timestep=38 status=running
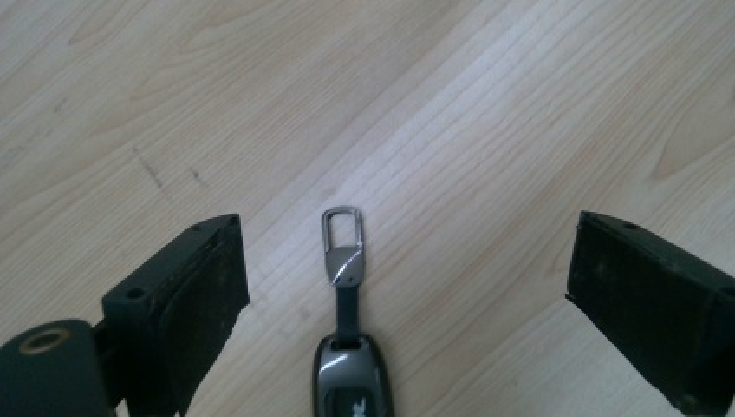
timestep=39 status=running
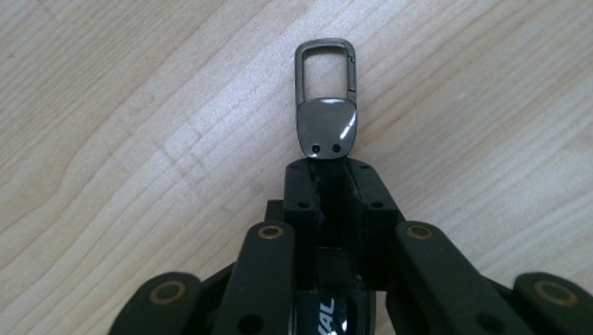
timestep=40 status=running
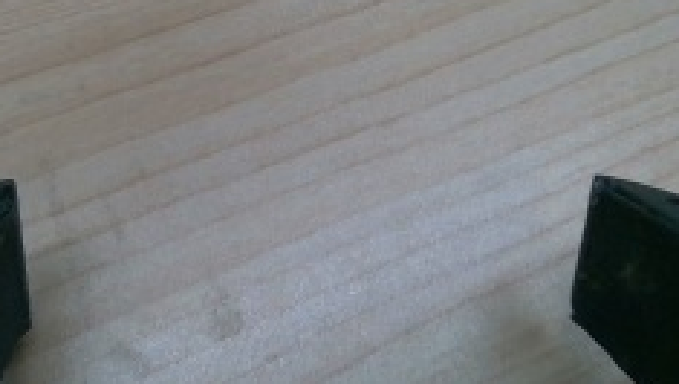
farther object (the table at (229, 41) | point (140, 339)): table at (229, 41)
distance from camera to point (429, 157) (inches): 5
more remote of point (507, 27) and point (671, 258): point (507, 27)
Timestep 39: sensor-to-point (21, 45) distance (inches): 5
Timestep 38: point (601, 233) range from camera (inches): 3
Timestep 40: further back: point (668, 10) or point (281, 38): point (668, 10)
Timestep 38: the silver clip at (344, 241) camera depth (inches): 8
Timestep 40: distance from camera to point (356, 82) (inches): 5
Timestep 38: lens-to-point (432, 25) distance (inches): 8
